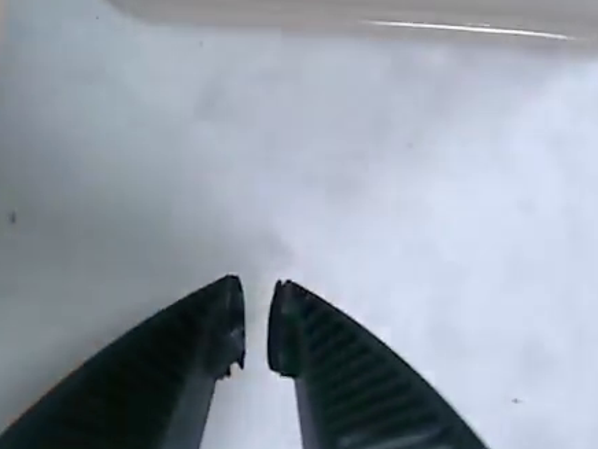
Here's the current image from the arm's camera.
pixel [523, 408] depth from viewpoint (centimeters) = 14.5
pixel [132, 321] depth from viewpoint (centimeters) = 13.0
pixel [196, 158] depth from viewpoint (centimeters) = 13.4
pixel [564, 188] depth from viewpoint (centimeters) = 15.0
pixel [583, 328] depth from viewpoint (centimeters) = 14.8
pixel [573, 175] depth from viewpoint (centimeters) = 15.1
